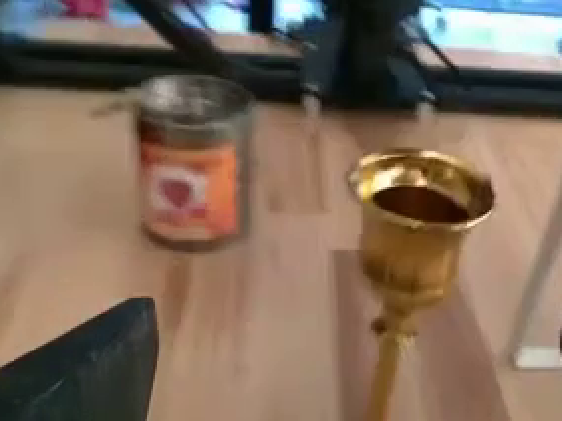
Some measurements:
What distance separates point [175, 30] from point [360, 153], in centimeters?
20.0 cm

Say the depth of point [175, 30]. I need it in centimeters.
57.9 cm

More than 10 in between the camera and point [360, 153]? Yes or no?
yes

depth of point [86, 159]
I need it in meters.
0.513 m

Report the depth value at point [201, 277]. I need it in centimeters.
40.5 cm

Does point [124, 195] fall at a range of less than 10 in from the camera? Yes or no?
no

